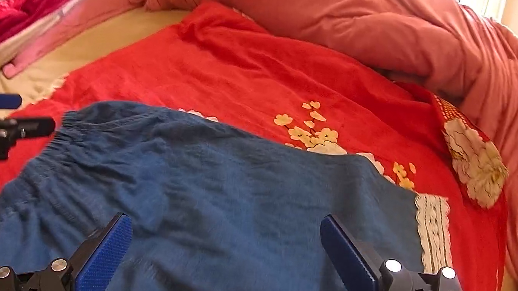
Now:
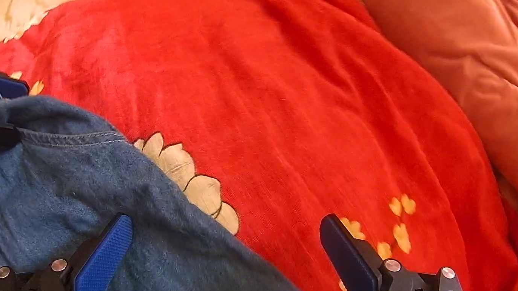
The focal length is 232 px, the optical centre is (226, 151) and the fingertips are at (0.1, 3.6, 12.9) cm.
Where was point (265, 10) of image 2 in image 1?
[200, 47]
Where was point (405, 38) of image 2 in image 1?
[283, 28]
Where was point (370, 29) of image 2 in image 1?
[261, 33]
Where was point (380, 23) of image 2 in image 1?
[267, 27]
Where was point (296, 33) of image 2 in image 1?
[222, 52]
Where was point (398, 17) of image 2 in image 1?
[275, 18]
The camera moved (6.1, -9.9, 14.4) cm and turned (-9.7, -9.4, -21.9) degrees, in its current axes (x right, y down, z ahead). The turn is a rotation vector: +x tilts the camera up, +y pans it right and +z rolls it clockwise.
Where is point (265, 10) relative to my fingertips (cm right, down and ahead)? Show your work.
In image 1: (200, 47)
Lens distortion: too large to triangulate
Depth ≈ 21.9 cm
Right of the camera ≈ 4.3 cm
Down from the camera ≈ -15.5 cm
Offset = (right, down, depth) - fingertips = (4.3, -15.5, 21.9) - (0.1, 3.6, 12.9) = (4.2, -19.1, 9.0) cm
Would closing now pinch that exact spot? no
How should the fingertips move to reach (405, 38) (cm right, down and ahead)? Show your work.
In image 1: (283, 28)
Lens distortion: too large to triangulate
Depth ≈ 17.3 cm
Right of the camera ≈ 19.5 cm
Down from the camera ≈ -12.4 cm
Offset = (right, down, depth) - fingertips = (19.5, -12.4, 17.3) - (0.1, 3.6, 12.9) = (19.4, -16.0, 4.4) cm
Would closing now pinch that exact spot? no
